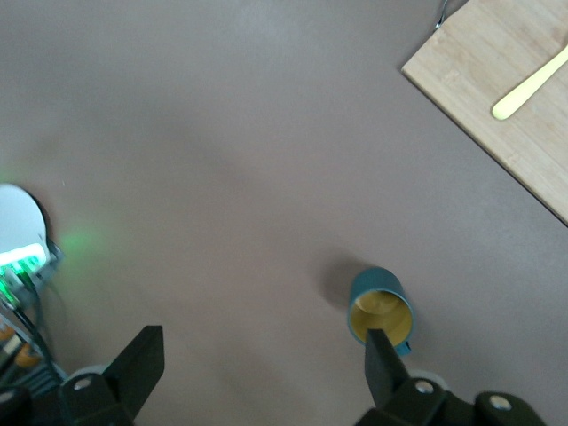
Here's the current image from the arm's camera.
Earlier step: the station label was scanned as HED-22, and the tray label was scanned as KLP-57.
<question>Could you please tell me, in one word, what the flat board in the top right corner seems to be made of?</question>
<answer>Wood</answer>
<question>What's the z-distance of the cup at (381,312) from the camera?</question>
<answer>50.2 cm</answer>
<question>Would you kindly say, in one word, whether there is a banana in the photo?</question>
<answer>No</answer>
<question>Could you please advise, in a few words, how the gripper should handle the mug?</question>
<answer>Grip it gently and steadily</answer>
<question>i need the depth for point (49,151)</question>
<answer>59.3 cm</answer>
<question>What's the camera's distance to point (24,144)?</question>
<answer>60.1 cm</answer>
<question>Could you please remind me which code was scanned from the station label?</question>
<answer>It was HED-22</answer>
